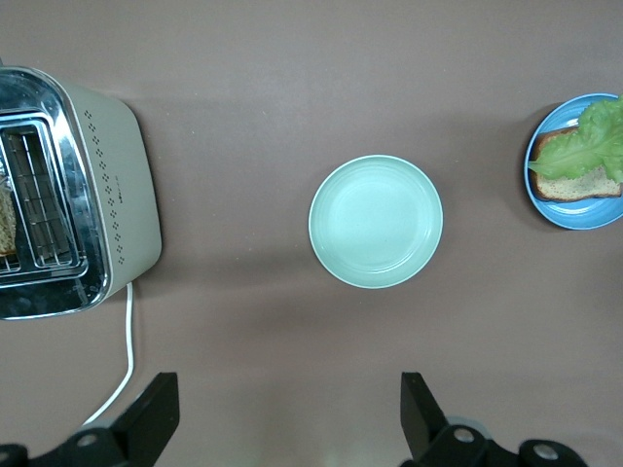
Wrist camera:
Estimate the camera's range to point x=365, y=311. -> about 604 millimeters
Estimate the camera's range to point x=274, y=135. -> about 547 millimeters
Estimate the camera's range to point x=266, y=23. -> about 518 millimeters
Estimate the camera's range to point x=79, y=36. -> about 509 millimeters
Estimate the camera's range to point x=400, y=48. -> about 532 millimeters
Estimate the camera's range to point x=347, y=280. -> about 574 millimeters
